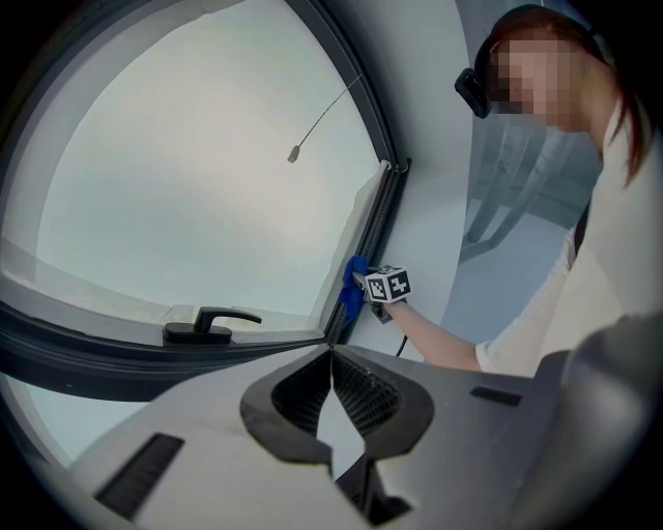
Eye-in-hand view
Tell me how far into the scene the cloth @ (354, 297) sits, measured from the camera. Answer in centimetres.

48.5 cm

How far back from the lens is point (374, 247), in centimetres?

54.3 cm

Distance from camera: which is greater, point (416, 197) or point (296, 178)?

point (416, 197)

Tell me how far it is between point (374, 247) and the cloth @ (354, 297). Answer in centimetres.

19.3 cm

Between point (399, 297) and point (242, 134), which is nearer the lens?

point (242, 134)

Depth estimate for point (204, 358), please. Answer in centimetres.

18.9 cm

What's the distance to point (215, 272) from the camera position, in centimetres?

23.5 cm

If you stretched a string from point (204, 358) straight to point (242, 134), how long would it be, in centimetres?

37.2 cm

